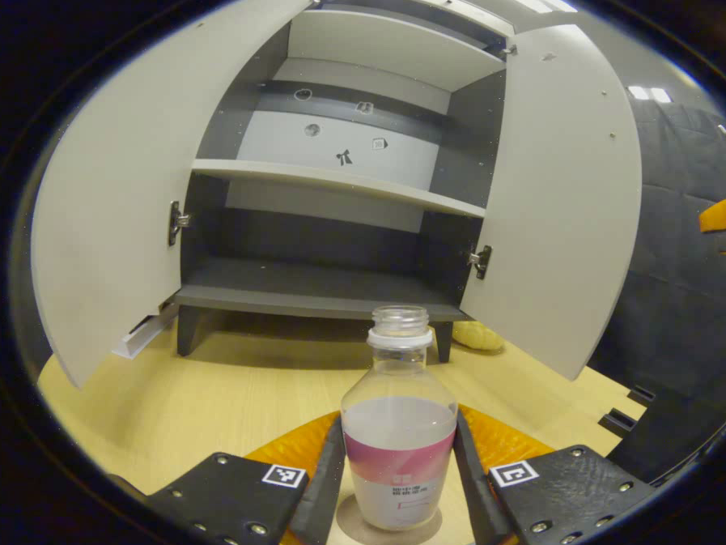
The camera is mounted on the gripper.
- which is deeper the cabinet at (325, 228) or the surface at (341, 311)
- the cabinet at (325, 228)
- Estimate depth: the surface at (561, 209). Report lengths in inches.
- 9.8 inches
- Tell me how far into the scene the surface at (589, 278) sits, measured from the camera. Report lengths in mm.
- 201 millimeters
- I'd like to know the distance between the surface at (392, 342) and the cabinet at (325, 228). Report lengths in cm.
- 50.0 centimeters
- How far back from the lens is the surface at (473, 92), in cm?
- 45.5 centimeters
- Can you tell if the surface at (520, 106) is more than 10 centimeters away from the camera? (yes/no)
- yes
